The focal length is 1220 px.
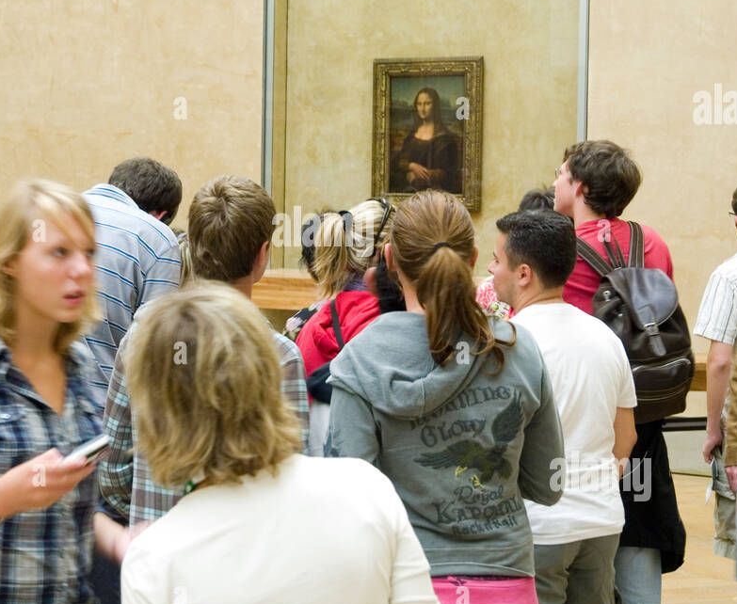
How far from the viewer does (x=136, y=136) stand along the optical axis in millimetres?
11976

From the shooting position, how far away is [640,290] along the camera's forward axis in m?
4.19

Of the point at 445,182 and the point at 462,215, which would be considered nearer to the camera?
the point at 462,215

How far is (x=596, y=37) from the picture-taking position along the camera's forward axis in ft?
33.9

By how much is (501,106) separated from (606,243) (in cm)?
712

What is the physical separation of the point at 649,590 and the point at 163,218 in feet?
7.98

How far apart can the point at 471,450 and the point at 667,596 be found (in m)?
4.11

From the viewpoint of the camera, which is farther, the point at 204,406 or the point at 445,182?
the point at 445,182

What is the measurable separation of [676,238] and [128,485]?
806 centimetres

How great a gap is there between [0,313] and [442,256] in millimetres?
1042

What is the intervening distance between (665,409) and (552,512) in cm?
85

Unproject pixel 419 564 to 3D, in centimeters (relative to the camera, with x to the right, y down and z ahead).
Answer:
(8, 43, 202)

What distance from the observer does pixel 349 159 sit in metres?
11.7

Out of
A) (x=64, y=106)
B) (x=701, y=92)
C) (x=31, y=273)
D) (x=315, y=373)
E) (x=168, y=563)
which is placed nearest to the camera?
(x=168, y=563)

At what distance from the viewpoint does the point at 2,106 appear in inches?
492

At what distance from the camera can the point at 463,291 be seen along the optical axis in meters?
2.88

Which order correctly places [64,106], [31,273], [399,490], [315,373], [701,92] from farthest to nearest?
[64,106] → [701,92] → [315,373] → [399,490] → [31,273]

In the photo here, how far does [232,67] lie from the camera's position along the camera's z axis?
1161cm

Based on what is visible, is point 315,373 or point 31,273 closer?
point 31,273

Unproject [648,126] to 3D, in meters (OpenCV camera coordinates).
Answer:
(2.33, -1.46, 10.21)

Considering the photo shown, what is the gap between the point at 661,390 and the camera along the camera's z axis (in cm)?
418

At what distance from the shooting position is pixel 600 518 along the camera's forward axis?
3.57m

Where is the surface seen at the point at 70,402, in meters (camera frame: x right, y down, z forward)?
(-0.61, 0.20, 2.47)
